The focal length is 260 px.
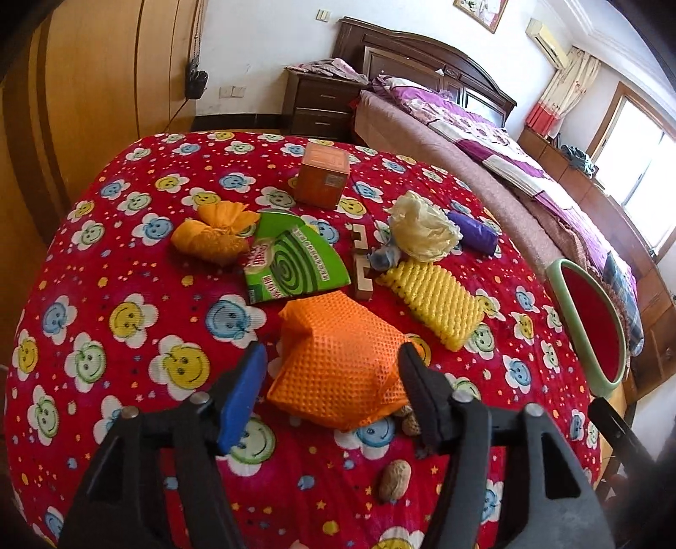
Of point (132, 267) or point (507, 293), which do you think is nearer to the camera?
point (132, 267)

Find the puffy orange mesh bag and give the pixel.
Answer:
(338,359)

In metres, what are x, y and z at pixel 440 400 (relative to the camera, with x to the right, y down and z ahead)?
(0.035, 0.040, 0.074)

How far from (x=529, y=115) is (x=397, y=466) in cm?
371.8

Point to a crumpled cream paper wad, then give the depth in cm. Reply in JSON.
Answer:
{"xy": [422, 230], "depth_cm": 18.0}

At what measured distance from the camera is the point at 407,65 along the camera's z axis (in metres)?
1.39

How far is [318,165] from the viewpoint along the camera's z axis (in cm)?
21.3

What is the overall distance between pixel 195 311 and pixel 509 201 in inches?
39.54

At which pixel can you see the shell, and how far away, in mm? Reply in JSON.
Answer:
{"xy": [395, 485], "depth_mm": 103}

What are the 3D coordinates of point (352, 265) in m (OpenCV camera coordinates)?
(0.014, -0.011, 0.208)

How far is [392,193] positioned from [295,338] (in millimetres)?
240

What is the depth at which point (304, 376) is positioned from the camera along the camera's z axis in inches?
4.21

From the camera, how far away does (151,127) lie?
0.56 metres

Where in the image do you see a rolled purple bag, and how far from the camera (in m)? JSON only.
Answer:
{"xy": [472, 232], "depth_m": 0.259}

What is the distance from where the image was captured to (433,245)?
19.5 centimetres

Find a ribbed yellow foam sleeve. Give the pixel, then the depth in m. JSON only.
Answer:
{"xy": [430, 295], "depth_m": 0.184}

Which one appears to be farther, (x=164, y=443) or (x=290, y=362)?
(x=290, y=362)

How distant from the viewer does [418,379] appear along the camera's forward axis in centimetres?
8.6

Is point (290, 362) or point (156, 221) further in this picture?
point (156, 221)

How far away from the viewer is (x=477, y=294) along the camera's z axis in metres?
0.22

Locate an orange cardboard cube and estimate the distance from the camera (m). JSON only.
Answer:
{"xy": [323, 178], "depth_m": 0.220}

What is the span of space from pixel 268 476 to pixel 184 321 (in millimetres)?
104

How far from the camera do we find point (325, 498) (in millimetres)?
99
